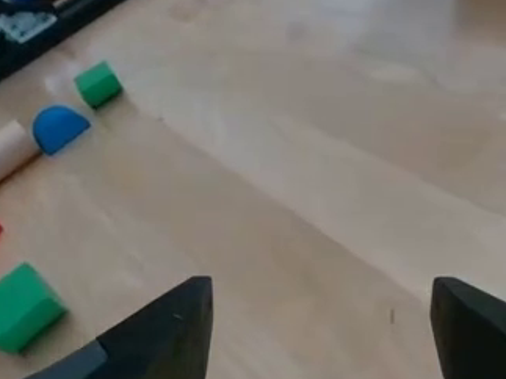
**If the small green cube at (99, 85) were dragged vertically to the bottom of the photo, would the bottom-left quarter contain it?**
Yes

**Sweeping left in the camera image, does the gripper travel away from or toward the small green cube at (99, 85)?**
Toward

